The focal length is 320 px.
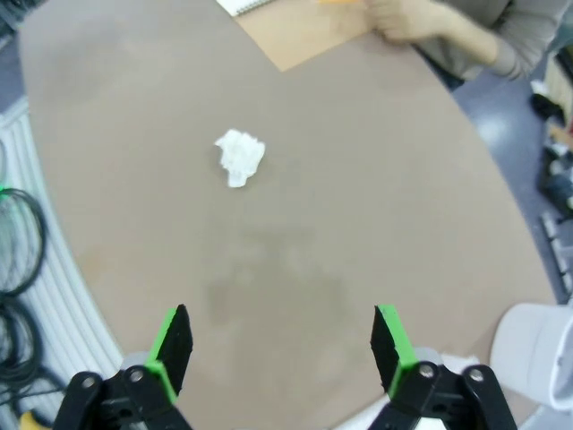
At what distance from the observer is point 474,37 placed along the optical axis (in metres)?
0.397

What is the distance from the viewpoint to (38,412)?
459 mm

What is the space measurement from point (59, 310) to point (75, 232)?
0.784 ft

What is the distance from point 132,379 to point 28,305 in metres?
0.637

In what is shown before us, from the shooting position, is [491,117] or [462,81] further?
[491,117]

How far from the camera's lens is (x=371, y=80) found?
43.3 cm

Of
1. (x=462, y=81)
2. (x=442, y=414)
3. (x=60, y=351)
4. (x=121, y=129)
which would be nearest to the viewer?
(x=442, y=414)

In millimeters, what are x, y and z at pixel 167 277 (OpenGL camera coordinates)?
(-147, -68, -383)

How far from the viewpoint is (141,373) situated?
0.088 meters

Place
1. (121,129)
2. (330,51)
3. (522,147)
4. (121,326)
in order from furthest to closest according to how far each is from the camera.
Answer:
(522,147) > (330,51) > (121,129) > (121,326)

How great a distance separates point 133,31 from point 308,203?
0.401 meters

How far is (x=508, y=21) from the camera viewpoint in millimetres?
411

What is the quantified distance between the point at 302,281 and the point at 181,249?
0.154 m

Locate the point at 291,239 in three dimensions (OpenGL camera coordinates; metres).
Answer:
(0.006, -0.021, -0.398)

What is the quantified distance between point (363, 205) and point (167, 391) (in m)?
0.353

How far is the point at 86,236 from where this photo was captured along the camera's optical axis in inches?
15.09

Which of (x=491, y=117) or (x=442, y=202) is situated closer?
(x=442, y=202)

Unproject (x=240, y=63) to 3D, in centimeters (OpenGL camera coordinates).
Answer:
(-6.6, 22.8, -42.6)

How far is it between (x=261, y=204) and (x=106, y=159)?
229mm

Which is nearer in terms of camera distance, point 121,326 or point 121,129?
point 121,326

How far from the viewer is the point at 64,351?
1.597 ft

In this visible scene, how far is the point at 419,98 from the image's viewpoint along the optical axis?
43.4 cm

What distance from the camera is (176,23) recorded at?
0.432 meters
